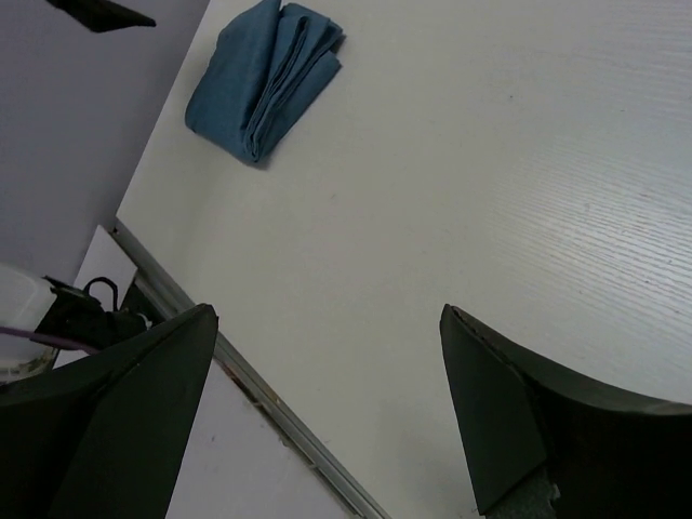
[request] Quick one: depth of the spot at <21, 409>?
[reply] 6.0 cm
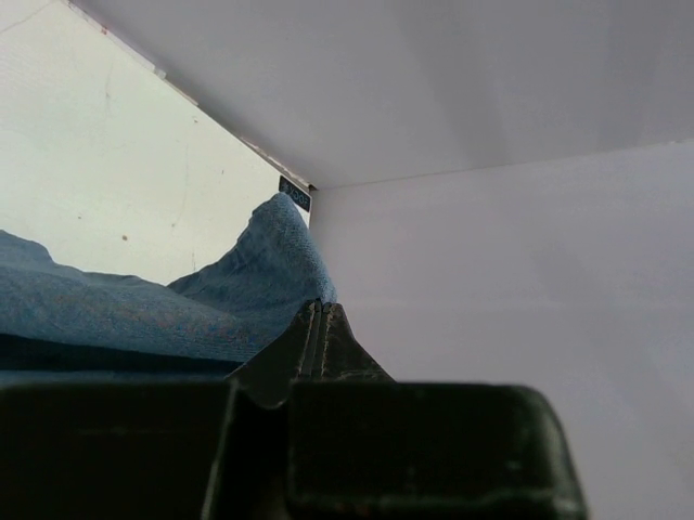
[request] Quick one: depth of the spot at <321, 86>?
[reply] 57.3 cm
